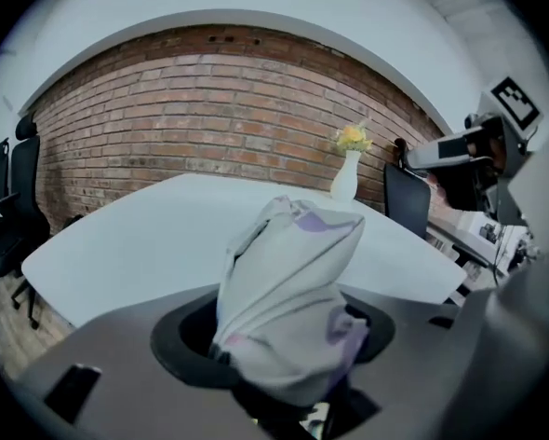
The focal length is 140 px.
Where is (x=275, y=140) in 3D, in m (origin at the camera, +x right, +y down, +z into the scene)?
(0.006, -0.329, 0.531)

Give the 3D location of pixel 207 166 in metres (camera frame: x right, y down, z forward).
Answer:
(-0.282, -0.226, 0.540)

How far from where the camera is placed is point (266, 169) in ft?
1.896

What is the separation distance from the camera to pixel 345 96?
468 mm

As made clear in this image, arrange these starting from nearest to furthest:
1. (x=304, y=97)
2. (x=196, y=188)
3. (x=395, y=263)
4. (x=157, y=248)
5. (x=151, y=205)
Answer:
(x=157, y=248) → (x=395, y=263) → (x=151, y=205) → (x=196, y=188) → (x=304, y=97)

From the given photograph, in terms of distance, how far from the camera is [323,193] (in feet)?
1.981

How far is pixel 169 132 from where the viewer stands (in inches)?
17.83

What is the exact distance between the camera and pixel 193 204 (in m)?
0.273

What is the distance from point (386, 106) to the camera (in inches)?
19.31

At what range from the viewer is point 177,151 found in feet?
1.614

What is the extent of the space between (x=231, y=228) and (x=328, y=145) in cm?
58.2

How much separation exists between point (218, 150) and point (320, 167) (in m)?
0.453

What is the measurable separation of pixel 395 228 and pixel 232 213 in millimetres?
468

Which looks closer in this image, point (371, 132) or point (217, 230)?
point (217, 230)

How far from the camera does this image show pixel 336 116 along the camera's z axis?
50.7 cm

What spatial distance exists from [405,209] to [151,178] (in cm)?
122.6

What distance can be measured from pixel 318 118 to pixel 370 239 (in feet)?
1.750

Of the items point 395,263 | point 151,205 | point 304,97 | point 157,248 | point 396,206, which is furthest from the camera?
point 396,206

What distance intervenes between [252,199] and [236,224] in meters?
0.146

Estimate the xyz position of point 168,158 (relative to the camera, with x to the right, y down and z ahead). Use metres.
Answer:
(-0.461, -0.267, 0.496)

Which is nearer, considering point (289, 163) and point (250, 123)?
point (250, 123)

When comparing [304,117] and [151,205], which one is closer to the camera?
[151,205]

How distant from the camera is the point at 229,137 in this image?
1.652 ft
